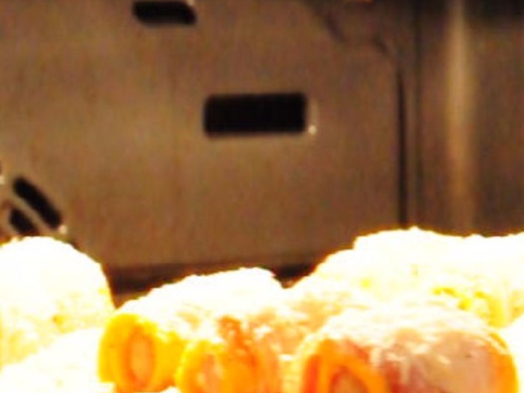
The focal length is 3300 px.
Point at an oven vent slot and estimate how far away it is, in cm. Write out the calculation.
Position in the image: (256, 114)
Endpoints: (204, 116), (306, 112)
Size in the image = sqrt((306 - 204)^2 + (116 - 112)^2) = 102 px
Actual size ≈ 5.0 cm
Depth = focal length * actual size / size in the image = 3300 * 5.0 / 102 = 161.8 cm
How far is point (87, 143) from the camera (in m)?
1.552
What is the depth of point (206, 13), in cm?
158.0
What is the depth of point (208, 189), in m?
1.587
